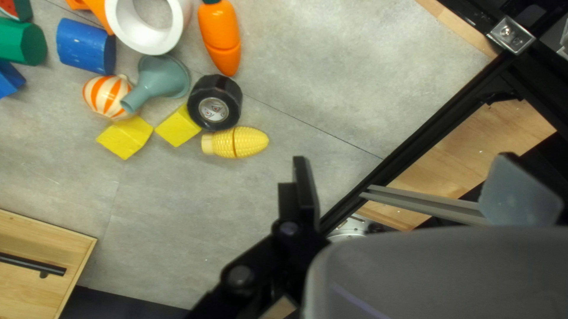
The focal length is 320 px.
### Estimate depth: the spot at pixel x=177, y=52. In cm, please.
32.6 centimeters

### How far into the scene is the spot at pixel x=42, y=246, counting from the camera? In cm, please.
53.4 centimeters

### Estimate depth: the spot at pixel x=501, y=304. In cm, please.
6.4 centimeters

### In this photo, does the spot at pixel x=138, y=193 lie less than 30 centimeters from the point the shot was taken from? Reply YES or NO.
NO

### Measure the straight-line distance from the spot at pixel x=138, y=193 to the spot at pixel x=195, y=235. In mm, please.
130 millimeters

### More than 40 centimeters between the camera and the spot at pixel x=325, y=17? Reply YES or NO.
NO

